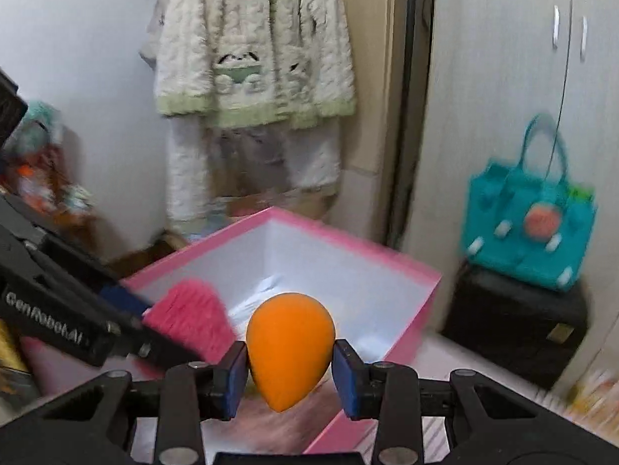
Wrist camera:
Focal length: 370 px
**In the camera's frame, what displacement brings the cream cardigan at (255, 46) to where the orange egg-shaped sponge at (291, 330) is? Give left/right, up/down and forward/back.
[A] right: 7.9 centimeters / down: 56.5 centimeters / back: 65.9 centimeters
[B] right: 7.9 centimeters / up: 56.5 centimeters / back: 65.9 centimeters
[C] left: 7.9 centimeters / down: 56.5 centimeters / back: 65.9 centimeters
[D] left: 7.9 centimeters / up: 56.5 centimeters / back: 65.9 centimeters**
A

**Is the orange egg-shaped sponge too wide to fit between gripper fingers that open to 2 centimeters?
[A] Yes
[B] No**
A

